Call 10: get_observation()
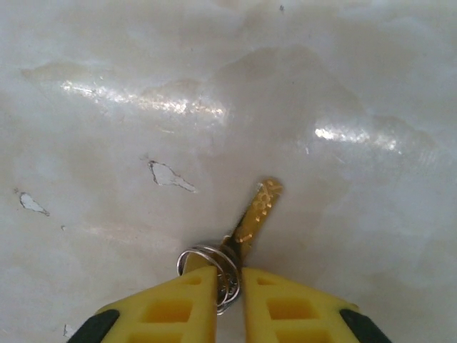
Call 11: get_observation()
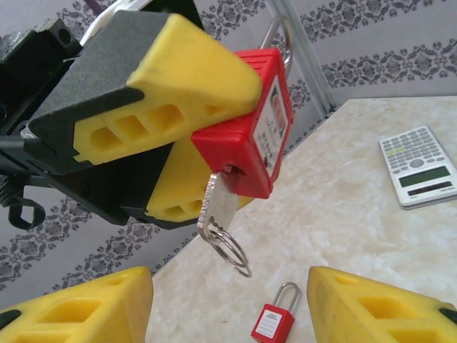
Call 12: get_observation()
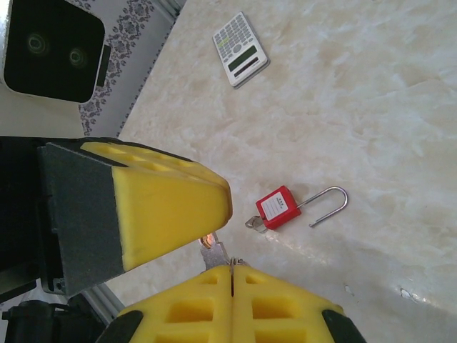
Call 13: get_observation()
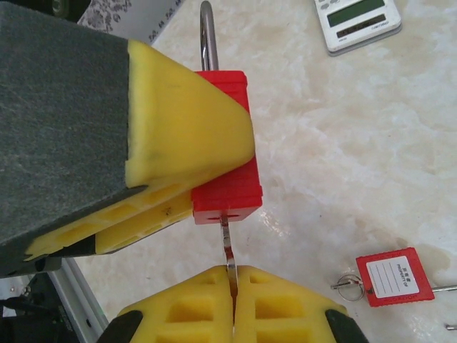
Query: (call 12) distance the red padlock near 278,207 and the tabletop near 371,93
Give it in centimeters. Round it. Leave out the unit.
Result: 19
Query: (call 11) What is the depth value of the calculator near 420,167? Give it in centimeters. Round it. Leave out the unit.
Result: 41
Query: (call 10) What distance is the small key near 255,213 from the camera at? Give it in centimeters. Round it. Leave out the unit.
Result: 9
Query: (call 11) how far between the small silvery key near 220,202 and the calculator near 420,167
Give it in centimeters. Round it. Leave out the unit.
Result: 43
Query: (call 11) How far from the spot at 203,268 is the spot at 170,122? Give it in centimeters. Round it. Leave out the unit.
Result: 49
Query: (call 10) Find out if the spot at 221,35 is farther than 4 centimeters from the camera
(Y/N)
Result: Y
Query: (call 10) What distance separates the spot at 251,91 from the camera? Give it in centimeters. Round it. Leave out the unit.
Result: 8
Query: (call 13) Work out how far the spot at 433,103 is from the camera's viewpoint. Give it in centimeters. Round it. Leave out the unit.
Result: 27
